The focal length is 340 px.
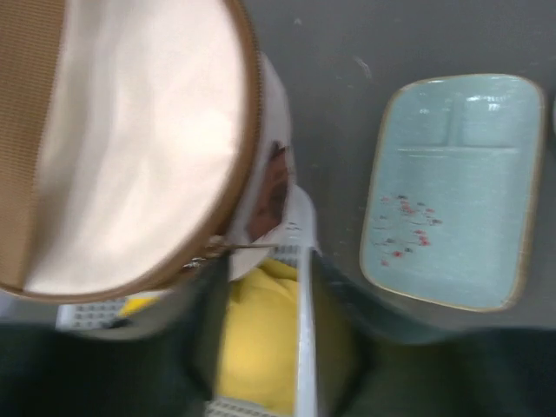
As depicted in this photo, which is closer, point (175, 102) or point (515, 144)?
point (175, 102)

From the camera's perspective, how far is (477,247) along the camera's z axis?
0.305 metres

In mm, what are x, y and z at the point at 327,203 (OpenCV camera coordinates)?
(58, -9, 401)

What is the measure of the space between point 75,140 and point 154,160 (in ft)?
0.137

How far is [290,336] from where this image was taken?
35.2 cm

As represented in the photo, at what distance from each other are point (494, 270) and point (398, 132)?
0.528ft

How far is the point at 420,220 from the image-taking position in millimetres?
337

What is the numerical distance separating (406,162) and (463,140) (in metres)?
0.056

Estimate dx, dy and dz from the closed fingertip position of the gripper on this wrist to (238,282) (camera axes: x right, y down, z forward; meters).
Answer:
(-0.042, 0.062, 0.245)

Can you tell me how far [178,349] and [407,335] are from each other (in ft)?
0.217

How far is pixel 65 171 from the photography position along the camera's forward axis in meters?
0.139

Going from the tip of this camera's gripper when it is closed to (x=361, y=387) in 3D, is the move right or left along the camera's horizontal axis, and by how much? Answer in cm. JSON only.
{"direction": "right", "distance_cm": 2.7}

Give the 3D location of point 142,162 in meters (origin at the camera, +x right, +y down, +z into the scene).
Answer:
(-0.050, -0.018, 0.126)

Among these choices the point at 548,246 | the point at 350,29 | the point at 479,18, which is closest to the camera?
the point at 548,246

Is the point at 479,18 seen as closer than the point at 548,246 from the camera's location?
No

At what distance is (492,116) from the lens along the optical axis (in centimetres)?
31.6

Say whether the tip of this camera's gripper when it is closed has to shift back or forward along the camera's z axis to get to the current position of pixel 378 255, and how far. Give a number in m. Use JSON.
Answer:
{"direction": "forward", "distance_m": 0.194}

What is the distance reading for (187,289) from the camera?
0.372ft

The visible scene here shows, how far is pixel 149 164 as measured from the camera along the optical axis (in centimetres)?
12.5

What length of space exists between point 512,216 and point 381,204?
11.4cm

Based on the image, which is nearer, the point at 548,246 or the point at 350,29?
the point at 548,246

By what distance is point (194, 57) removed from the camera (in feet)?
0.384

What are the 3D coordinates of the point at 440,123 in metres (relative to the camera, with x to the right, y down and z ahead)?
(0.164, -0.089, 0.342)

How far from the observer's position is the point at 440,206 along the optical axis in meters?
0.330

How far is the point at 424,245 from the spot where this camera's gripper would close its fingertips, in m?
0.233

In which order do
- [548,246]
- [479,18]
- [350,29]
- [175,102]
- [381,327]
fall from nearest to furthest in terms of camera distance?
[381,327]
[175,102]
[548,246]
[479,18]
[350,29]

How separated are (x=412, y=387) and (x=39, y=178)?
0.150 metres
